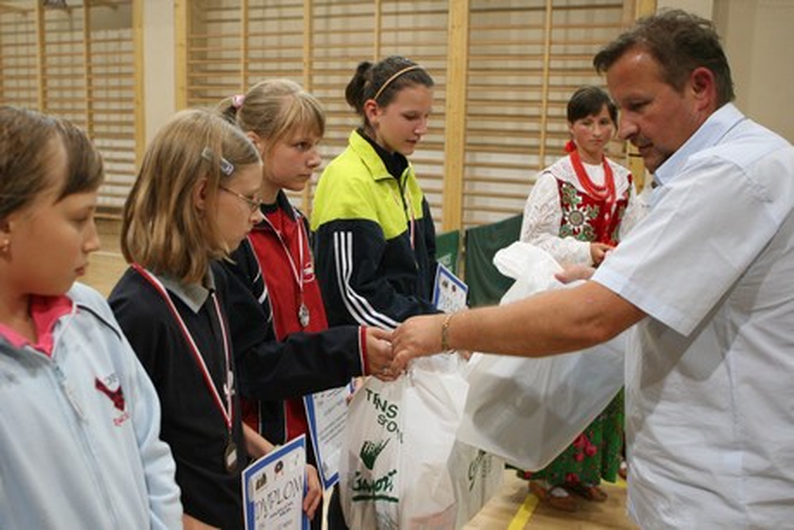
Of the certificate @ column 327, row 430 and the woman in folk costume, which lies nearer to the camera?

the certificate

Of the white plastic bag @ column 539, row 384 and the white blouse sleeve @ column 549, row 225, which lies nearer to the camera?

the white plastic bag

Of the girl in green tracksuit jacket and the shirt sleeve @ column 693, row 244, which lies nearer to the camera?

the shirt sleeve

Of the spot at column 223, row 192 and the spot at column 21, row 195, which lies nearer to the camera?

the spot at column 21, row 195

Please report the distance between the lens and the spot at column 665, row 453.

about 2.20 m

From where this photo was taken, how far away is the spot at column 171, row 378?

about 2.16 m

